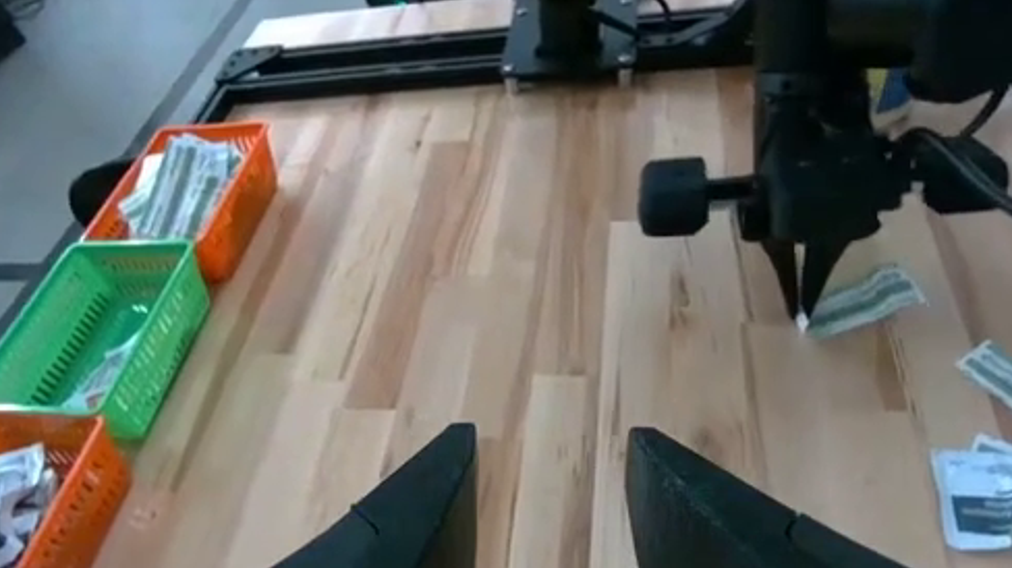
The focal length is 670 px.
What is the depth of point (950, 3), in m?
0.266
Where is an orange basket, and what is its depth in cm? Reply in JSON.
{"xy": [83, 457], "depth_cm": 39.2}
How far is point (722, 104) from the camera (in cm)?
57.8
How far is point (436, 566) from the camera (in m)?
0.070
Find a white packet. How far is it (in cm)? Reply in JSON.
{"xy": [996, 496], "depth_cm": 34.0}
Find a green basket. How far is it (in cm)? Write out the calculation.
Pixel: (125, 289)
Opposite edges: (30, 303), (175, 375)
Size in the image = √((175 - 30)² + (375 - 303)²) = 162 px
Real size ≈ 12.1 cm
Depth = focal length × real size / size in the image = 670 × 12.1 / 162 = 50.0 cm
